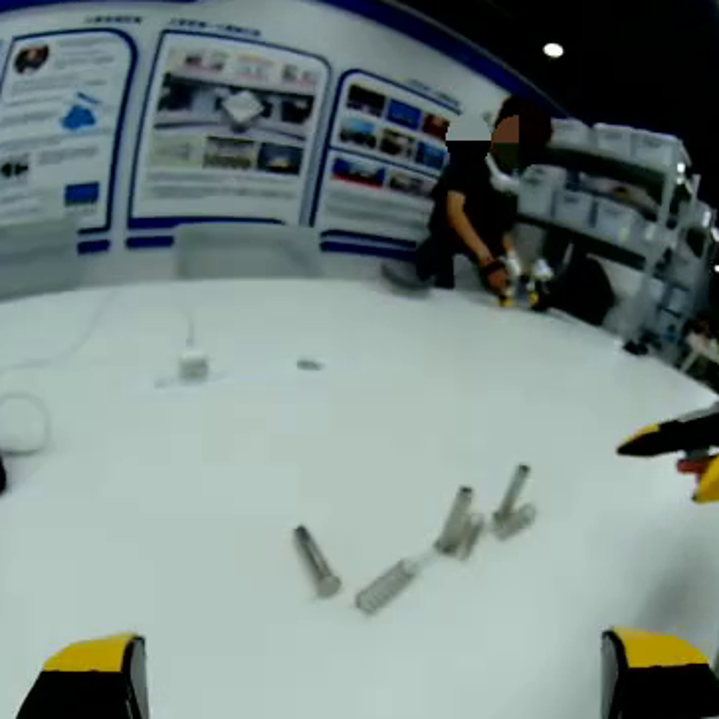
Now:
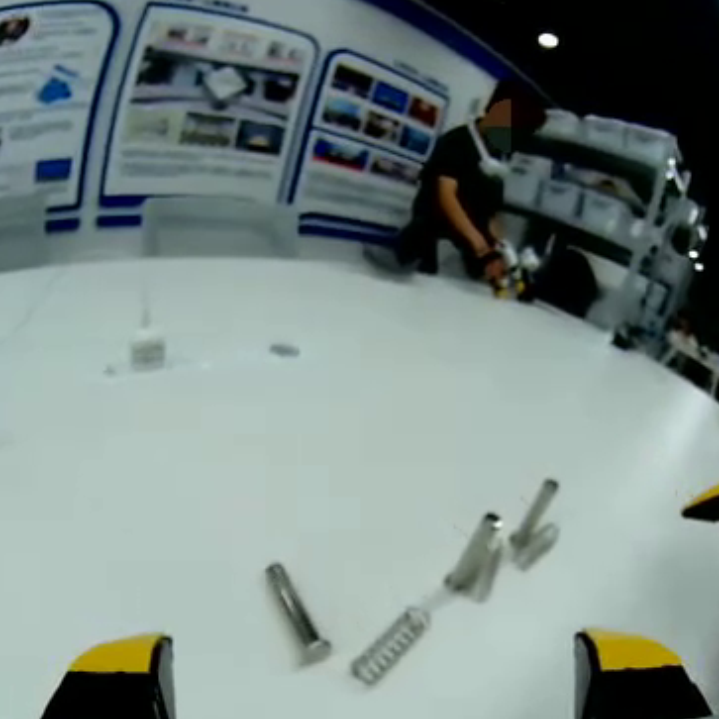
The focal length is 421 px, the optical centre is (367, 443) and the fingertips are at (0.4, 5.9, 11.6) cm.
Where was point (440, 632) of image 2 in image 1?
[427, 580]
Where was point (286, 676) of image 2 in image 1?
[304, 606]
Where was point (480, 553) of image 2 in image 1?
[461, 523]
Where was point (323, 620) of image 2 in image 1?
[336, 567]
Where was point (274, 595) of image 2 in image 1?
[299, 546]
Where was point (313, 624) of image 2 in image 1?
[328, 567]
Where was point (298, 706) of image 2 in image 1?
[312, 630]
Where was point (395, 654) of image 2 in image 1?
[390, 592]
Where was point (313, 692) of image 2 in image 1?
[325, 619]
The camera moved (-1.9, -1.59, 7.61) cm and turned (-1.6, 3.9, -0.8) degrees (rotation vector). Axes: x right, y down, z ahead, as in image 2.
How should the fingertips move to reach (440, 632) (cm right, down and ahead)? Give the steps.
Match in image 1: (427, 580)
Lens distortion: too large to triangulate
Estimated depth ≈ 21.6 cm
Right of the camera ≈ 4.1 cm
Down from the camera ≈ 10.6 cm
From the fingertips = (right, down, depth) - fingertips = (4.1, 10.6, 21.6) - (0.4, 5.9, 11.6) = (3.7, 4.7, 10.0) cm
Between the fingers? no
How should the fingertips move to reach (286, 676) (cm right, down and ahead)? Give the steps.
Match in image 1: (304, 606)
Lens distortion: too large to triangulate
Estimated depth ≈ 17.5 cm
Right of the camera ≈ -3.9 cm
Down from the camera ≈ 11.0 cm
From the fingertips = (right, down, depth) - fingertips = (-3.9, 11.0, 17.5) - (0.4, 5.9, 11.6) = (-4.3, 5.1, 5.9) cm
Between the fingers? no
